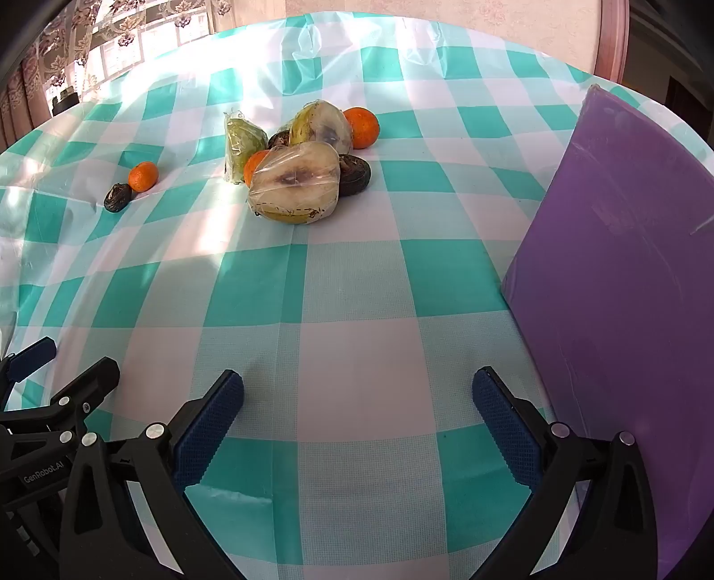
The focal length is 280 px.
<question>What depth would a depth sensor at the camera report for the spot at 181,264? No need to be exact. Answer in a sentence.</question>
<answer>The spot at 181,264 appears at a camera distance of 16 cm.</answer>
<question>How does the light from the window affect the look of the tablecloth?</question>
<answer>It leaves bright, shiny glare patches on parts of the cloth.</answer>
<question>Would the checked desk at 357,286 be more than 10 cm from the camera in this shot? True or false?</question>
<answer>True.</answer>
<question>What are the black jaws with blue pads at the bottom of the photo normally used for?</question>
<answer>Gripping</answer>
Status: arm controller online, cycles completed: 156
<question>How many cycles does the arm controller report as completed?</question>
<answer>156 cycles</answer>
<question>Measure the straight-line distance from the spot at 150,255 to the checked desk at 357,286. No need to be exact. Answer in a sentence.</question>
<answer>A straight line from the spot at 150,255 to the checked desk at 357,286 would be 17 cm long.</answer>
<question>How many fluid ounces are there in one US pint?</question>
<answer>16 fluid ounces</answer>
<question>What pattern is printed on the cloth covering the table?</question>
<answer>Teal and white checks</answer>
